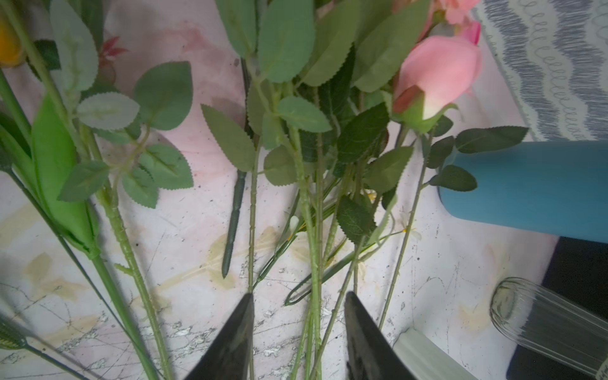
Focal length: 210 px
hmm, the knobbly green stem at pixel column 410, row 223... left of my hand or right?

right

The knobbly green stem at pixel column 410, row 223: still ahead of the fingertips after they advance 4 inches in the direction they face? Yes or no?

Yes.

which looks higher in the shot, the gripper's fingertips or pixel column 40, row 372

The gripper's fingertips.

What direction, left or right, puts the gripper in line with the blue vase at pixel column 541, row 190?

right

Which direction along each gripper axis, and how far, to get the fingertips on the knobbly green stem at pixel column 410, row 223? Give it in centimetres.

right: 14.0, down: 7.4, forward: 15.7

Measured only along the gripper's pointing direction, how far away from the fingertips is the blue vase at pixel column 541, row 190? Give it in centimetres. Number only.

11.5

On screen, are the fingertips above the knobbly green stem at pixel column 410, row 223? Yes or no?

No.

